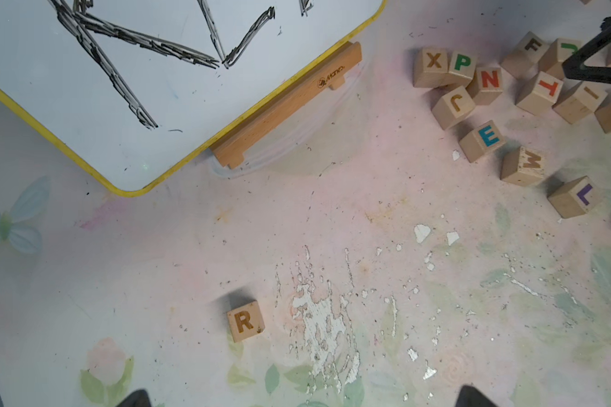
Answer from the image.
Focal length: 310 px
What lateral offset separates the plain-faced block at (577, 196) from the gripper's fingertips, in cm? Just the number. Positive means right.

+30

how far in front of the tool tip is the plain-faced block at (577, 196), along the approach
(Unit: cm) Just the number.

25

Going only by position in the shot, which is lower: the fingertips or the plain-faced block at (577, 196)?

the fingertips

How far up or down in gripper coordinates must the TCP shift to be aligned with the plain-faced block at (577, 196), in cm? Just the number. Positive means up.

-4

